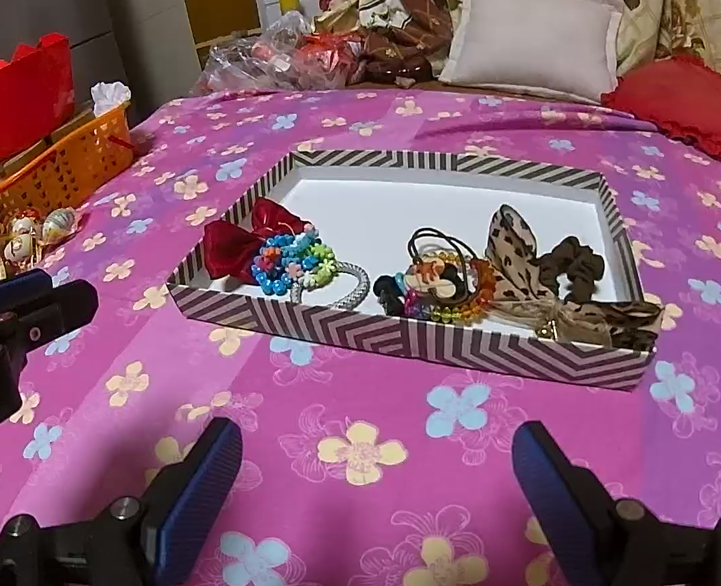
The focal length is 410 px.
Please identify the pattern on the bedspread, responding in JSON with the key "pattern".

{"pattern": "floral"}

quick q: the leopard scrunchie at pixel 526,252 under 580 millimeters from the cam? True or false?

true

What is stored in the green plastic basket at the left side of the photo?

The basket is orange, not green.

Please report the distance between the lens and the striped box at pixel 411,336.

Around 229 millimeters.

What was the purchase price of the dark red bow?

The photo does not show what the bow cost, so its price cannot be determined.

